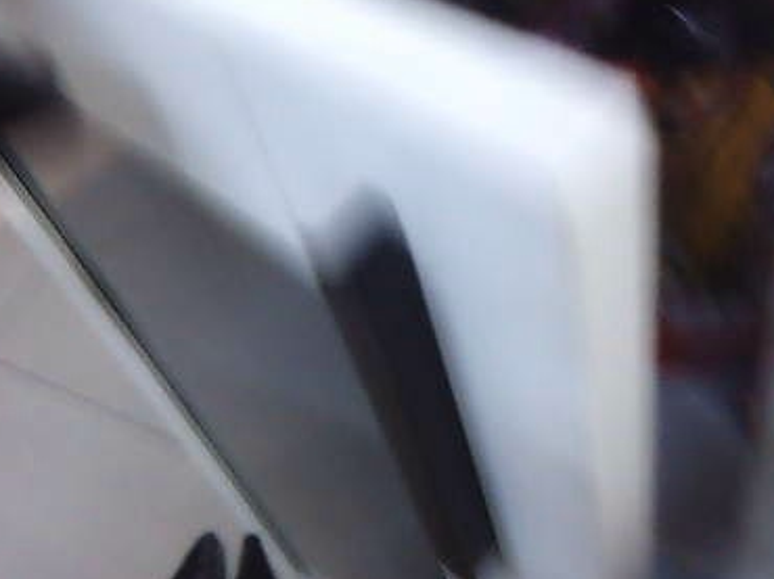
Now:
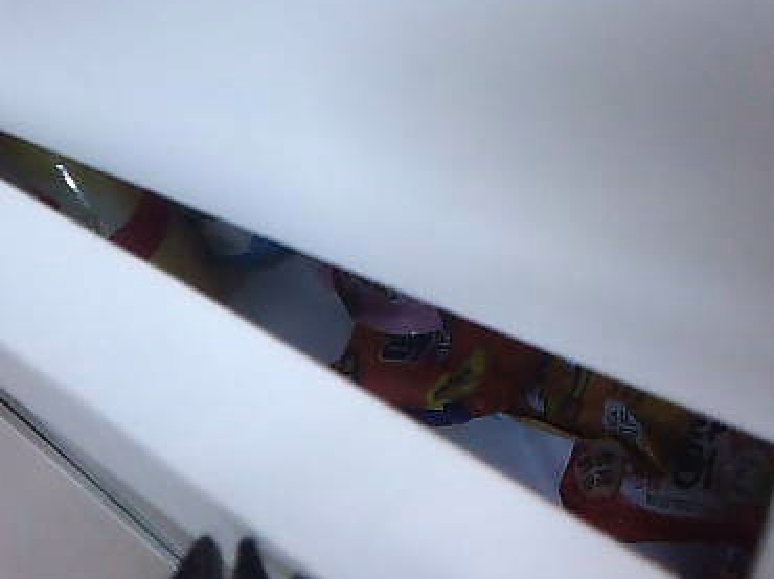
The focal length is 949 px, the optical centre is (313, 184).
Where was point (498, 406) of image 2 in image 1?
hidden
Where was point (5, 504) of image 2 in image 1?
[73, 442]
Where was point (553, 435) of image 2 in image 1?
hidden
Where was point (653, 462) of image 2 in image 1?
[730, 258]
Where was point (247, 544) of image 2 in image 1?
on the gripper
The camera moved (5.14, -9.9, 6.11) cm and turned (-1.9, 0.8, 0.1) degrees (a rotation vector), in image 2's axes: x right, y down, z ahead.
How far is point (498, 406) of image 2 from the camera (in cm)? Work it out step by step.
Same point in image 1: hidden, so can't triangulate
Estimated depth ≈ 44.4 cm
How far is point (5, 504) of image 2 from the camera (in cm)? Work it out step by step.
Same point in image 1: (73, 442)
Lens distortion: small
With the camera's turn undone = (73, 442) rotated by (1.9, -0.8, -0.1) degrees = (61, 410)
Parallax in y = 410 − 504 = -94 px
Pixels from centre = 410 − 184 = 226 px
Depth = (focal length × move down − pixels from centre × move ahead) ÷ parallax = (949 × (-9.9) − 226 × 6.11) ÷ (-94) = (-9395.1 − 1380.86) ÷ (-94) = -10775.96 ÷ (-94) = 114.6 cm
